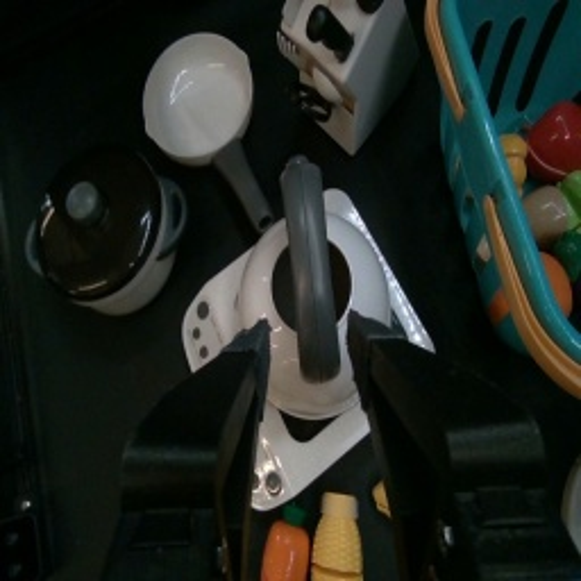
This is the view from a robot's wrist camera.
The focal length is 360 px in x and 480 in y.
Determine whether the handle seen at x=300, y=253 is located at a distance greater than 30 cm from the camera.
No
Is the distance from the camera to the white saucepan seen at x=203, y=94 greater than the distance to the spot at pixel x=507, y=287?
Yes
Can you measure the white saucepan seen at x=203, y=94 to the black lidded pot seen at x=96, y=230? [centimetres]
17.5 cm
